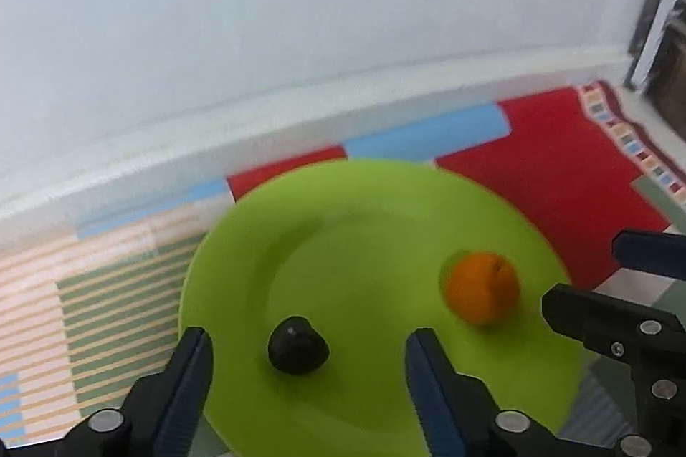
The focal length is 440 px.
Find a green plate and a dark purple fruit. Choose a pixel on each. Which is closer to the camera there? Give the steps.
Green plate: at (348, 245), depth ≈ 26.3 cm
Dark purple fruit: at (296, 348), depth ≈ 19.7 cm
Comparison: 19.7 < 26.3
Answer: dark purple fruit
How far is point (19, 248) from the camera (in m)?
0.244
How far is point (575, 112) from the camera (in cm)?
37.4
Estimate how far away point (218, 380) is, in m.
0.194
